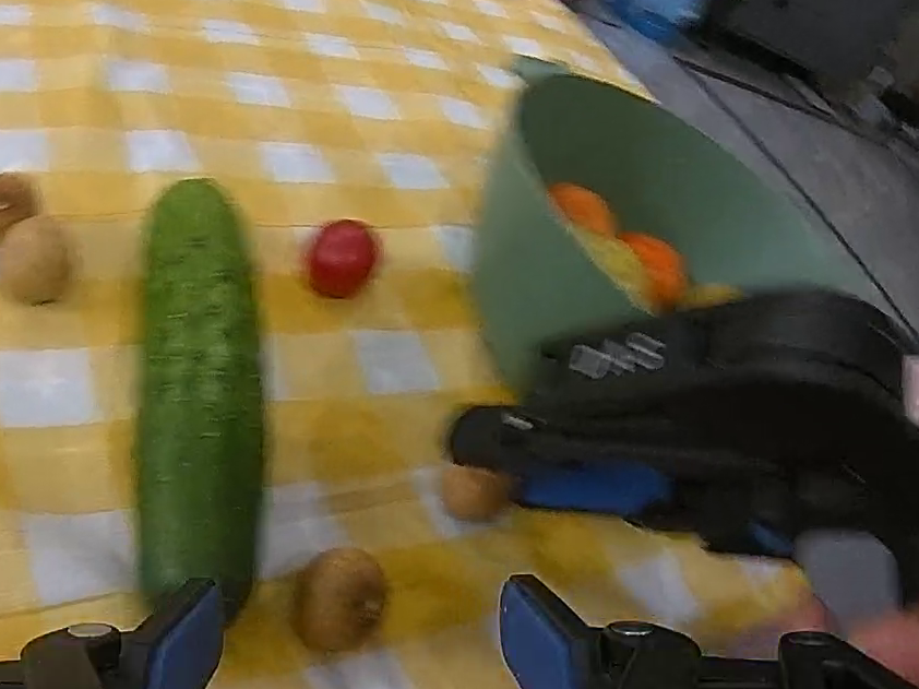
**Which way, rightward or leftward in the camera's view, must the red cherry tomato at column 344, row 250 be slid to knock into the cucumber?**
leftward

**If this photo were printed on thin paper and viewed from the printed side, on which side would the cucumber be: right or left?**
left

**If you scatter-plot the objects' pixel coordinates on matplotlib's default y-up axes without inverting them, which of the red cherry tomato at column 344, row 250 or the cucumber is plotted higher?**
the cucumber

